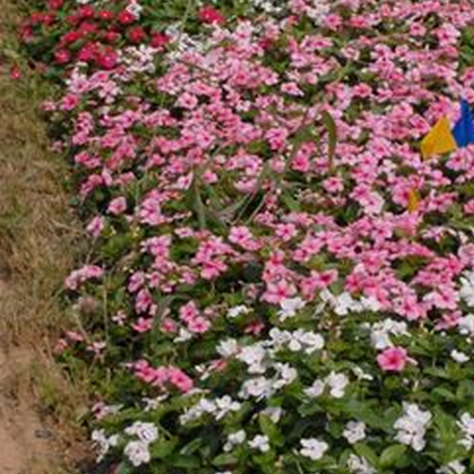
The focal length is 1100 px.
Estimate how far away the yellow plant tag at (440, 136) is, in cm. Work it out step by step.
Opposite edges: (419, 149), (455, 139)
Real size: about 12.2 cm
Size in the image = sqrt((455 - 419)^2 + (149 - 139)^2) = 37 px
Depth = focal length * real size / size in the image = 1100 * 12.2 / 37 = 362.7 cm
